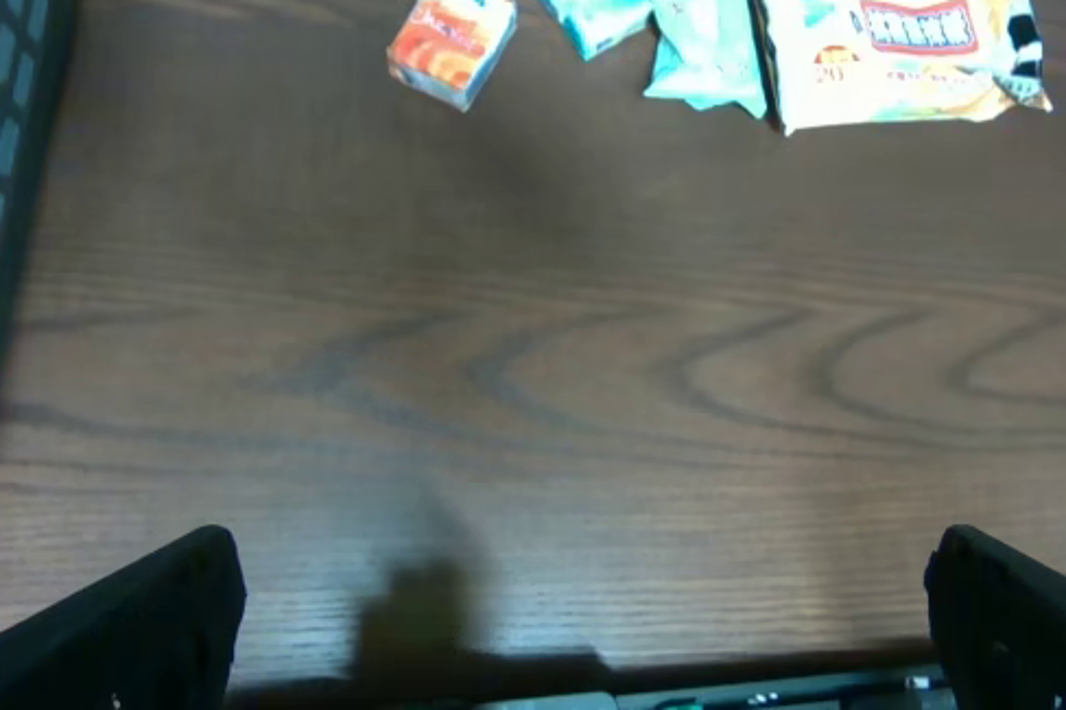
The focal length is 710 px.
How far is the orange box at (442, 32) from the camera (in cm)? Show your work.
Real size ≈ 5.6 cm
Edges: (411, 13), (495, 64)
Size in pixels = √((495 − 411)² + (64 − 13)²) = 98 px
Distance from the camera = focal length × real size / size in pixels = 710 × 5.6 / 98 = 40.6 cm
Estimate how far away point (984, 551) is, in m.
0.081
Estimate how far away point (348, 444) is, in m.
0.385
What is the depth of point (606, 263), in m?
0.432
